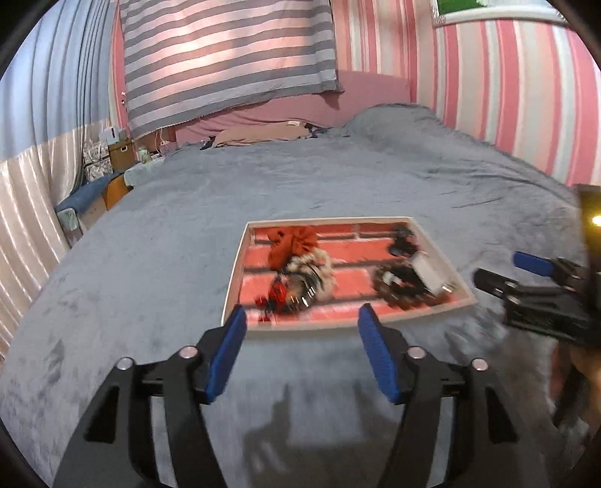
* **point x=433, y=397 z distance from camera:** 50 millimeters
* **point-to-point distance point x=238, y=386–point x=255, y=251:** 244 millimeters
* **dist point x=143, y=196 to point x=347, y=342:** 852 millimeters
* **depth of point x=433, y=347:** 231 millimeters
* **point x=370, y=414 z-depth:** 174 millimeters
